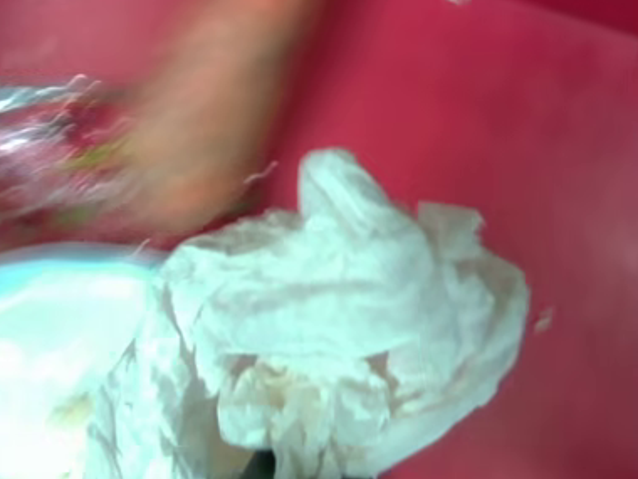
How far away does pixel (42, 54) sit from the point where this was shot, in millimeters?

Its depth is about 159 mm.

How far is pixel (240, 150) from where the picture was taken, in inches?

Estimated at 5.7 in.

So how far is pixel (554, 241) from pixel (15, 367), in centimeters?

Around 18.6 cm.

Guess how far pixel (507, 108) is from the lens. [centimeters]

About 16.7 cm from the camera.

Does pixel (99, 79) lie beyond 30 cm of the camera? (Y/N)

N

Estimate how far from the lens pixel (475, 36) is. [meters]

Roughly 0.161 m from the viewpoint.

